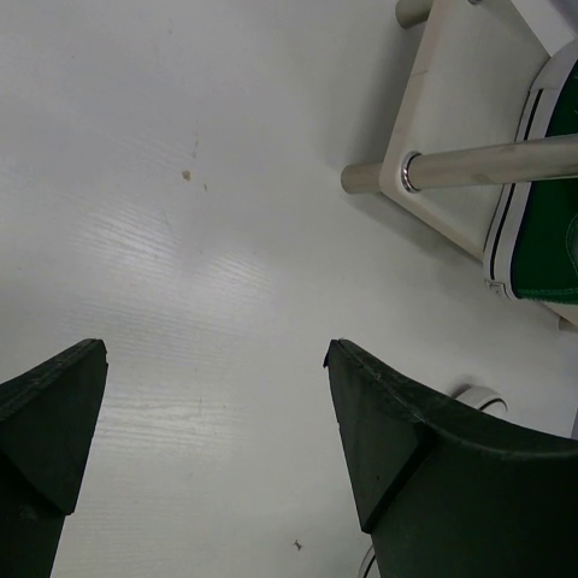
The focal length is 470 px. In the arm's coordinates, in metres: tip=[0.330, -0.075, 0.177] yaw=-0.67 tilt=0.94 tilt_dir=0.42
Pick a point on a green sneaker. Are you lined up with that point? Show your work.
Green sneaker: pixel (550, 225)
Where the gripper would land if lowered straight down: (78, 302)
Offset right in the picture: about 0.356 m
Offset up in the picture: about 0.051 m
Picture right, in the arm's axes = (cos(yaw), sin(yaw)) = (cos(-0.67), sin(-0.67)) = (0.784, -0.621)
Picture up, in the arm's axes = (-sin(yaw), cos(yaw)) = (0.621, 0.784)
Move = offset right * picture right + offset up * picture up = 0.356 * (0.784, -0.621) + 0.051 * (0.621, 0.784) = (0.311, -0.181) m
Goal = tip + move = (0.330, -0.075) + (0.311, -0.181) = (0.641, -0.256) m
Length of the move = sqrt(0.311^2 + (-0.181)^2) = 0.360 m
Lined up (within 0.02 m)? 0.360 >= 0.02, so no
